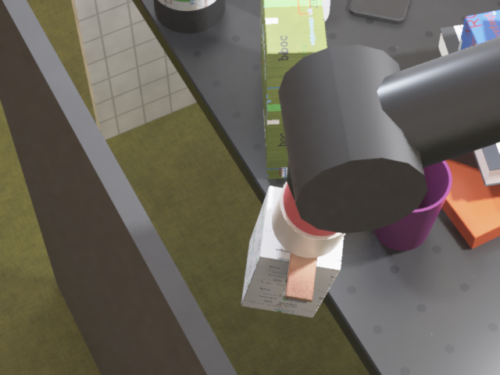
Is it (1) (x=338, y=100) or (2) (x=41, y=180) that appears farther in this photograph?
(2) (x=41, y=180)

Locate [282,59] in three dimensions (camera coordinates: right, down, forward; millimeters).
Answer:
(31, -123, 1115)

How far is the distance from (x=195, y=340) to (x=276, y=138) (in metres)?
0.38

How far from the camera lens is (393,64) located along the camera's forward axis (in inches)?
32.64

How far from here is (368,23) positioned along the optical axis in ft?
4.63

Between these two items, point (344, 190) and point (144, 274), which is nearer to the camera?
point (344, 190)

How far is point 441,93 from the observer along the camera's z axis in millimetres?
782

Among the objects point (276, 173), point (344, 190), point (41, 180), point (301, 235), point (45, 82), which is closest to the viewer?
point (344, 190)

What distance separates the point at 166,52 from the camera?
1.42 m

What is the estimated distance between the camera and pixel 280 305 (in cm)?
108.2

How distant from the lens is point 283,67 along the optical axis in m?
1.12

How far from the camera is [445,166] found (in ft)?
3.85

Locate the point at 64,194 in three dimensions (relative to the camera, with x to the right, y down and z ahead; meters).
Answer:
(-0.203, 0.008, 1.267)

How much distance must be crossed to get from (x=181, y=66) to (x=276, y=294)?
0.42 meters

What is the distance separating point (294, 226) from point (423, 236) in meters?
0.32

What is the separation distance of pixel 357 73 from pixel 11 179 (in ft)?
4.38

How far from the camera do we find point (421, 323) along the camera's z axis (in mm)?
1178

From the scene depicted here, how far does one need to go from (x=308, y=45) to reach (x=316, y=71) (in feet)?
1.01

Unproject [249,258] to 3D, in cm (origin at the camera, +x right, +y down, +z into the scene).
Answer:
(0.0, 6.7, 109.2)

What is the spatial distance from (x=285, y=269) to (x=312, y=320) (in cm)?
88.3

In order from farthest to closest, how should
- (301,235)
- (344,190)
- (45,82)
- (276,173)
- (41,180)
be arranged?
(41,180)
(276,173)
(45,82)
(301,235)
(344,190)

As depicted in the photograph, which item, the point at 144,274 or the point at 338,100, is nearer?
the point at 338,100

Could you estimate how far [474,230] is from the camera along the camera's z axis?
47.76 inches
